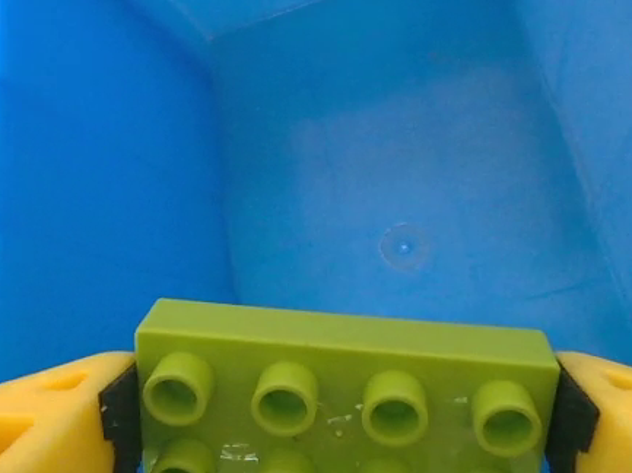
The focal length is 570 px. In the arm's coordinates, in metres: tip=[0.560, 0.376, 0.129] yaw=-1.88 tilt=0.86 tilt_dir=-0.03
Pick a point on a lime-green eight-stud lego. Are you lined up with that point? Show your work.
Lime-green eight-stud lego: pixel (345, 396)
Where the gripper would land, going straight down: (345, 379)
Gap right in the picture: about 0.002 m
Gap up in the picture: about -0.003 m
Picture right, in the arm's axes = (cos(yaw), sin(yaw)) = (cos(-1.88), sin(-1.88)) = (-0.304, -0.953)
Picture up, in the arm's axes = (-sin(yaw), cos(yaw)) = (0.953, -0.304)
Move = gap right * picture right + gap up * picture up = 0.002 * (-0.304, -0.953) + (-0.003) * (0.953, -0.304) = (-0.003, -0.001) m
Goal = tip + move = (0.560, 0.376) + (-0.003, -0.001) = (0.557, 0.375) m
Length of the move = sqrt((-0.003)^2 + (-0.001)^2) = 0.003 m
Lined up (within 0.02 m)? 0.003 < 0.02, so yes
